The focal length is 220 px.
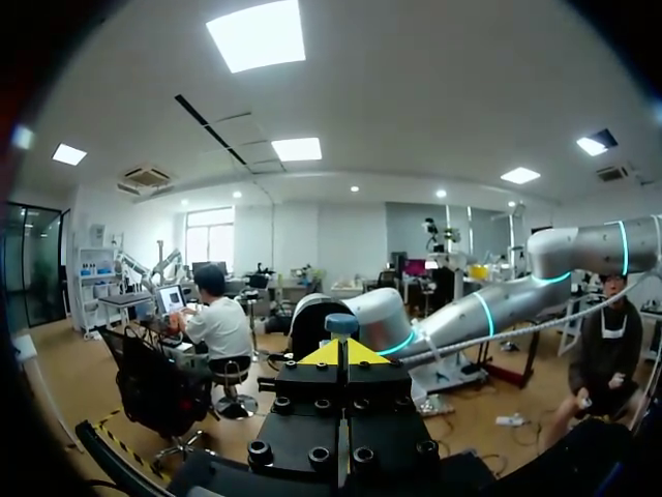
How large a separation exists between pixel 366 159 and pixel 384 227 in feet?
7.484

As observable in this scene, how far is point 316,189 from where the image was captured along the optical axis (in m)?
4.101

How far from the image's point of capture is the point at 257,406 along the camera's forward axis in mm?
1456

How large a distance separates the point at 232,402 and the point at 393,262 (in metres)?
4.373

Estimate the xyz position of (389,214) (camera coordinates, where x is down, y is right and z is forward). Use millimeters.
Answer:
(-1051, 1147, 5091)

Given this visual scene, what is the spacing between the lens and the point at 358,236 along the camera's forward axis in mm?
5005

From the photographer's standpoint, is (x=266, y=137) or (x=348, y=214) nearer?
(x=266, y=137)

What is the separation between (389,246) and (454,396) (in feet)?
12.859

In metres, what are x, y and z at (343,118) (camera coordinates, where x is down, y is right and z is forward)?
(-1.442, 0.027, 1.929)

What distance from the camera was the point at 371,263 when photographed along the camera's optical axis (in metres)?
5.027

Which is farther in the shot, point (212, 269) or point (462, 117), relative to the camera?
point (462, 117)

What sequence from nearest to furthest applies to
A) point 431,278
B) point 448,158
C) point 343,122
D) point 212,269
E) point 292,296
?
1. point 212,269
2. point 343,122
3. point 448,158
4. point 292,296
5. point 431,278

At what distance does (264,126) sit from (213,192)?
2252mm

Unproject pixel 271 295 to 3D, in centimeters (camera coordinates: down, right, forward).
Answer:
(64.3, -122.4, 369.4)

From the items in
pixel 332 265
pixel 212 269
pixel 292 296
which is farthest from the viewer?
pixel 332 265

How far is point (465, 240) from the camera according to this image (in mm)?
5171

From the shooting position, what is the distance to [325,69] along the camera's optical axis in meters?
1.203

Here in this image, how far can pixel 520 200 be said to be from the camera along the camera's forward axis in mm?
3808

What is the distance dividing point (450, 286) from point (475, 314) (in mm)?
4138

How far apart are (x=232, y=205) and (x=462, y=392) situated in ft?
18.349

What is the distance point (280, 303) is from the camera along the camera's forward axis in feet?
11.434

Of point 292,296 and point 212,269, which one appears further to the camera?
point 292,296

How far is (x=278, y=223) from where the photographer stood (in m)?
4.847
